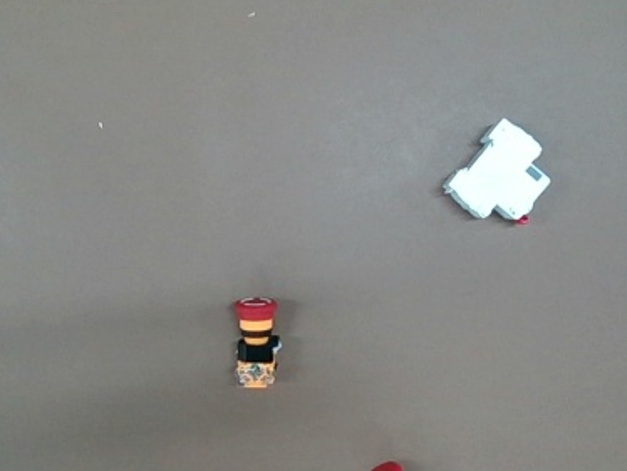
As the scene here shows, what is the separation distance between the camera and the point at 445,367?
0.59m

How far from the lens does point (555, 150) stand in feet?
1.88

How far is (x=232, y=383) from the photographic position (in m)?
0.60

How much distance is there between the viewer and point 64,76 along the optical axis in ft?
1.95

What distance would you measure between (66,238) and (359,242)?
0.27 m

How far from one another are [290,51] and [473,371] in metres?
0.33

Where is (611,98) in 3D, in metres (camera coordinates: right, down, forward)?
(0.261, -0.120, 0.570)

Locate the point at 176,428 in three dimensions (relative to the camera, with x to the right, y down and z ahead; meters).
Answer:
(-0.128, 0.182, 0.602)

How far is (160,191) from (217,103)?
3.73 inches

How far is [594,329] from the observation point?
57.9cm

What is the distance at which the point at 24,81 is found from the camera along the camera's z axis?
0.60m

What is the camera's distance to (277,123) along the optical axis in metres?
0.59

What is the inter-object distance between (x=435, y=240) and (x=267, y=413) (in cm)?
22.2

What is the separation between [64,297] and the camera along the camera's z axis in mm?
602

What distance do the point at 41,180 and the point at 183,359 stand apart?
0.685ft

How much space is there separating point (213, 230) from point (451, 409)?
274 millimetres

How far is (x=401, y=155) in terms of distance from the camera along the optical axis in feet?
1.91

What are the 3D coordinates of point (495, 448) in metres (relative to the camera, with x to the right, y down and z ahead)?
(0.169, 0.198, 0.587)
